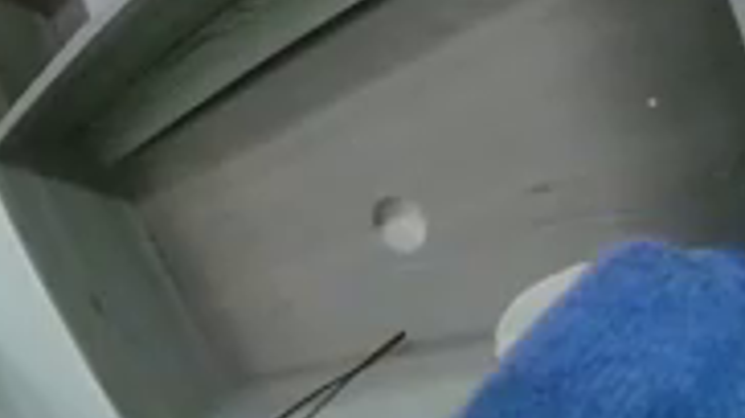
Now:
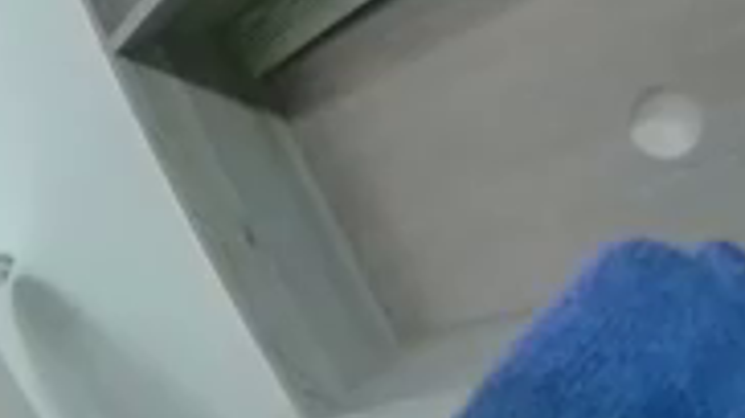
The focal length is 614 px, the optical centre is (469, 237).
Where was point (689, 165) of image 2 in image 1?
[420, 259]
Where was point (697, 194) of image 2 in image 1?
[428, 282]
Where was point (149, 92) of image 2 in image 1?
[14, 187]
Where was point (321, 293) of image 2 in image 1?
[159, 347]
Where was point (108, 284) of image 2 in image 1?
[14, 321]
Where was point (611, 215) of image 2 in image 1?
[370, 295]
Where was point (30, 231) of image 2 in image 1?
out of view
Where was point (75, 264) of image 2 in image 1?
out of view
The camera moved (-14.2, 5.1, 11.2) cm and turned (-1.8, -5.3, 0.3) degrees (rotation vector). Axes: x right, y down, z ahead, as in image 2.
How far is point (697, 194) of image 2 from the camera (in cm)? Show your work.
In image 1: (428, 282)
Lens distortion: too large to triangulate
Estimated depth ≈ 40.5 cm
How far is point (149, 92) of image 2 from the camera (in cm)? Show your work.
In image 1: (14, 187)
Lens distortion: too large to triangulate
Estimated depth ≈ 44.2 cm
